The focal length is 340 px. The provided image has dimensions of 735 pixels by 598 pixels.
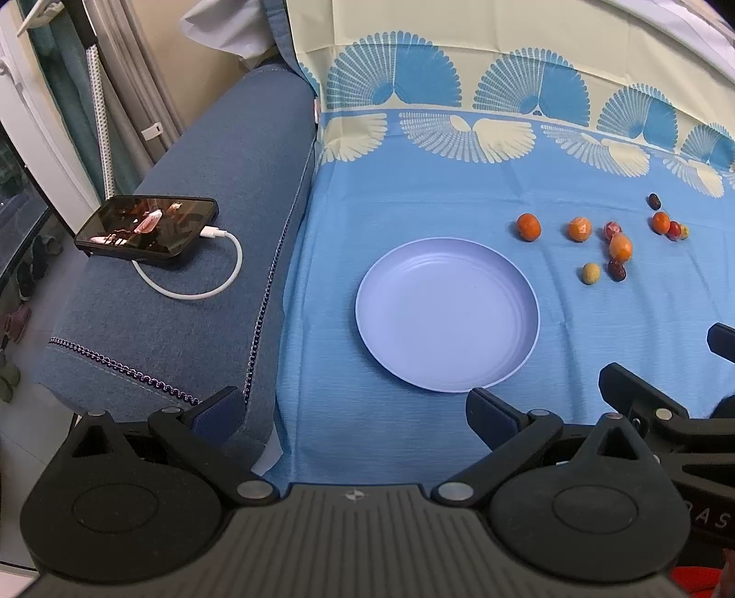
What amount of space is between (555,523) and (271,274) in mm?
374

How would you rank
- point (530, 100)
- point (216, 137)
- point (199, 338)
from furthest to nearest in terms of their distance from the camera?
point (530, 100), point (216, 137), point (199, 338)

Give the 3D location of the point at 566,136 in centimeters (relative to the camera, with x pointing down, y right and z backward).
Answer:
(-35.8, 44.2, -55.6)

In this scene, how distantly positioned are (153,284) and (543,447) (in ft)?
0.919

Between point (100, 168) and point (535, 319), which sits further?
point (100, 168)

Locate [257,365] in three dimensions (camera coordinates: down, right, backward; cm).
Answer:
(5.6, -9.7, -31.5)

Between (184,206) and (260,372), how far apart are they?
175 millimetres

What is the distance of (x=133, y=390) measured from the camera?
20.4 centimetres

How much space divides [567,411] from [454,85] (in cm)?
60.6

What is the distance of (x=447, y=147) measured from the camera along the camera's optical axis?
0.570 m

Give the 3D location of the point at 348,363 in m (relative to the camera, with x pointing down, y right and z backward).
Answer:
(0.059, -0.010, -0.352)

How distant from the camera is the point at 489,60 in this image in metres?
0.504

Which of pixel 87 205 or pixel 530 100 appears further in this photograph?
pixel 87 205

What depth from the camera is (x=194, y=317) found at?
0.255m

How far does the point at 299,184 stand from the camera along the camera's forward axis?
0.494 metres

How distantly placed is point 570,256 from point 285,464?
43.3 cm

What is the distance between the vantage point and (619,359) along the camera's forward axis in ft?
0.999

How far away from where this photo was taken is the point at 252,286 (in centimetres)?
34.0

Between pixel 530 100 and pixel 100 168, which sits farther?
pixel 100 168

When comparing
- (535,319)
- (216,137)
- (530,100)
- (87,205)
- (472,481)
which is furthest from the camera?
(87,205)

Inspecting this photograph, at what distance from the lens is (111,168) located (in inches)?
20.73

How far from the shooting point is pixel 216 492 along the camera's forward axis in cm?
6.0

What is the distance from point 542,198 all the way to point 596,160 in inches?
8.65
